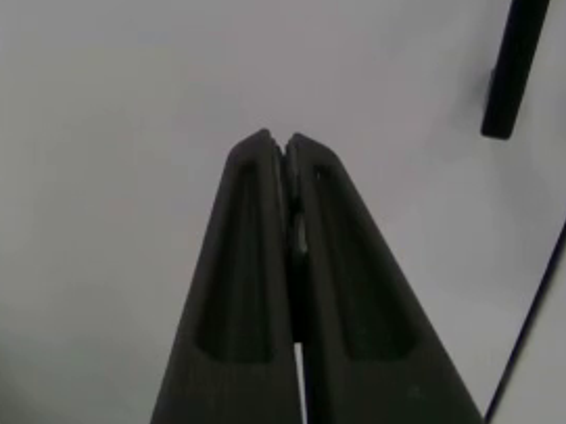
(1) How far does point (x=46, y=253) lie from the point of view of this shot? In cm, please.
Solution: 43.3 cm
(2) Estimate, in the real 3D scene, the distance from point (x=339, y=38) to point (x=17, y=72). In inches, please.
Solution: 6.8 in
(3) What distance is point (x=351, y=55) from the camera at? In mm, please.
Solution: 268 mm
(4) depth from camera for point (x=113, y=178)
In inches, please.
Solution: 14.4 in
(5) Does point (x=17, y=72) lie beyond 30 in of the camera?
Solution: no
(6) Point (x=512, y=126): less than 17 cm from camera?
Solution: no
